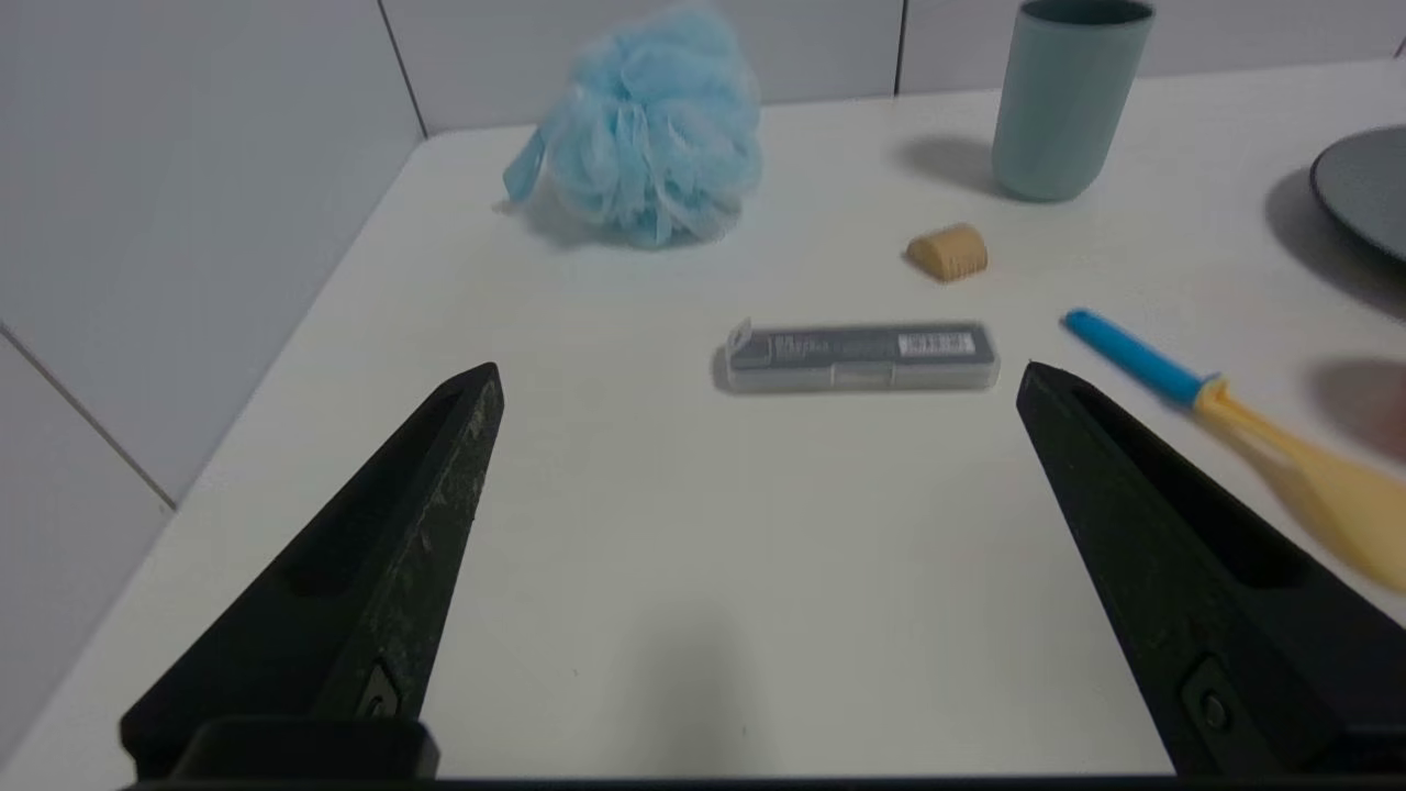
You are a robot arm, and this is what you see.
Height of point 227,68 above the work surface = 13 cm
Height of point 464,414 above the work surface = 16 cm
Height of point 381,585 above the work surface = 17 cm
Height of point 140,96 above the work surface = 14 cm
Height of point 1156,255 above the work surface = 0 cm
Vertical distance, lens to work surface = 23 cm
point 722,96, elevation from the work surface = 8 cm
